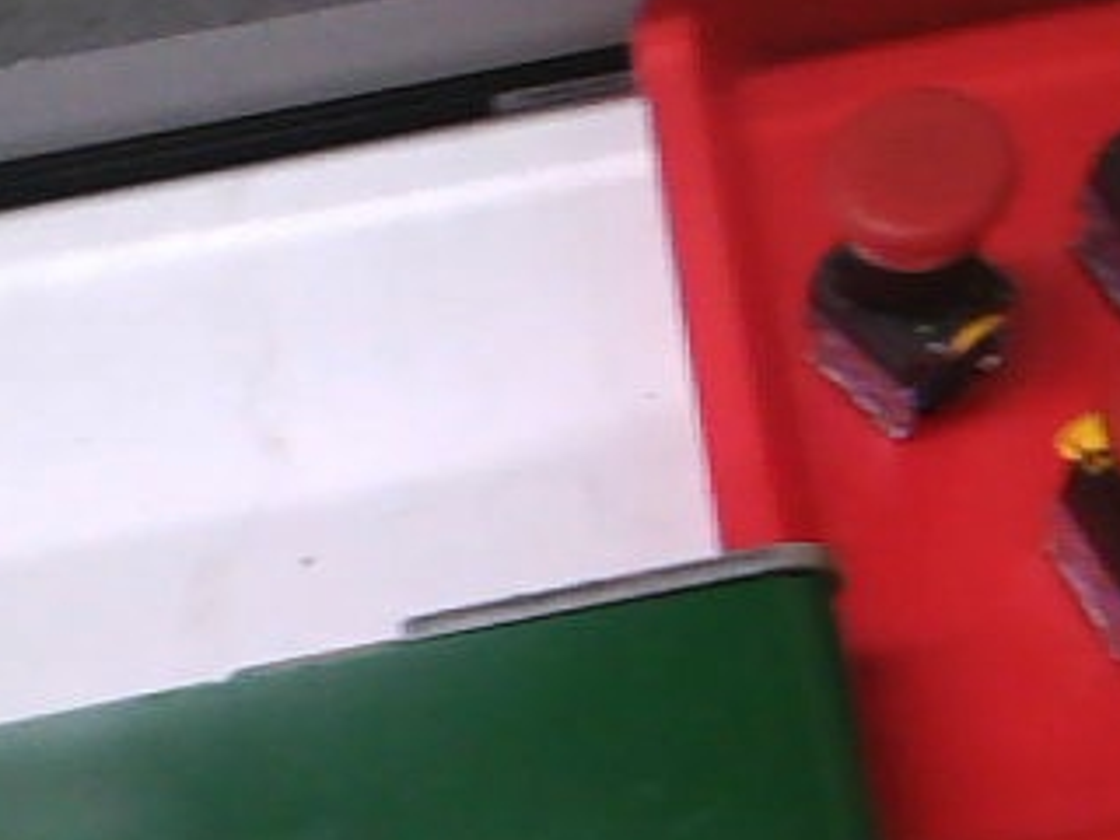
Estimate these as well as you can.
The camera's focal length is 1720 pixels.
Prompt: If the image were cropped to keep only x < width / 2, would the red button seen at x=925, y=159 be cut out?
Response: yes

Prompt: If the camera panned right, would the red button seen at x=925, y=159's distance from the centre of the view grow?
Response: no

